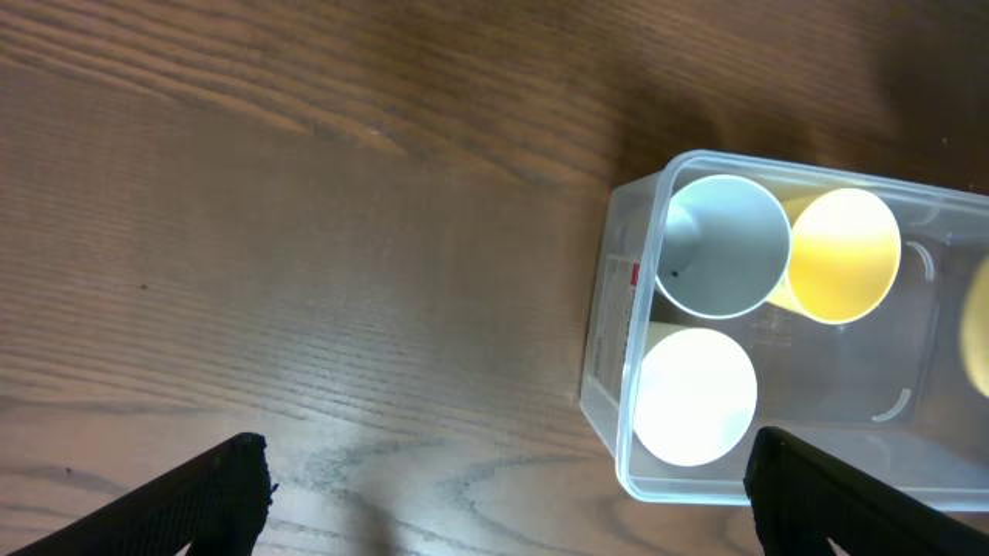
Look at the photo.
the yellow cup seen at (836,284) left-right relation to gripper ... Right
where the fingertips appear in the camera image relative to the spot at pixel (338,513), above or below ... Above
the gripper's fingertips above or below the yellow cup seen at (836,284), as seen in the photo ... Below
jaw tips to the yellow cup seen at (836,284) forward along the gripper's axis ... 8 inches
